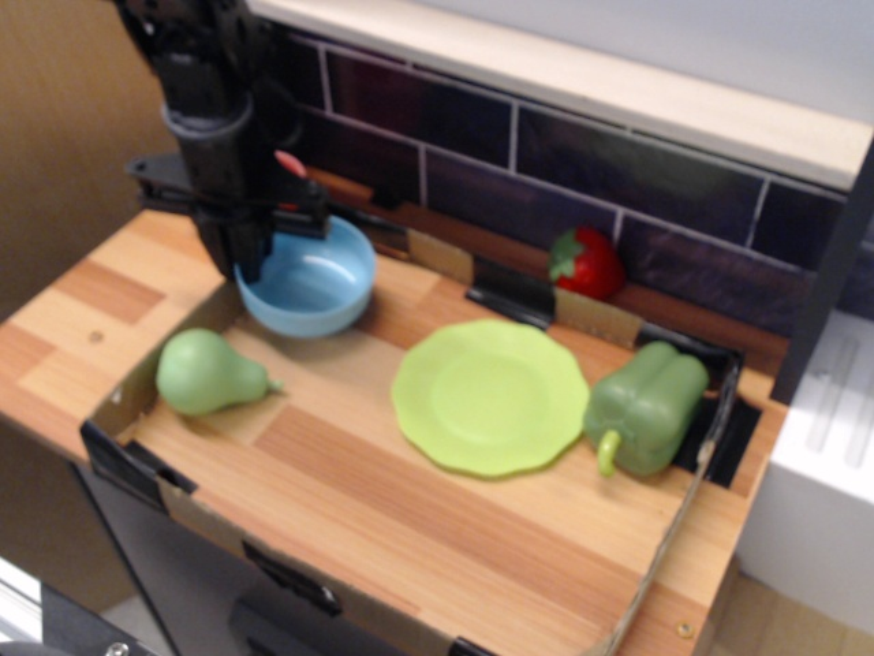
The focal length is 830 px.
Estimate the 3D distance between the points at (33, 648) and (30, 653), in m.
0.002
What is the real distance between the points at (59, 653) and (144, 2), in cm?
23.0
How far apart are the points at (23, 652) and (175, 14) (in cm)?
23.4
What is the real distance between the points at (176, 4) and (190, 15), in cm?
1.6
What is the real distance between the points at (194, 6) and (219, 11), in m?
0.017
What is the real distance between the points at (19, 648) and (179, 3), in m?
0.225
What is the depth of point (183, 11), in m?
0.315
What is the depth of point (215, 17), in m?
0.315
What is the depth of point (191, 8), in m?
0.308
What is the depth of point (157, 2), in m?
0.307
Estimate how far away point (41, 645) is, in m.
0.259
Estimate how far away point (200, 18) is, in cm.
32.3
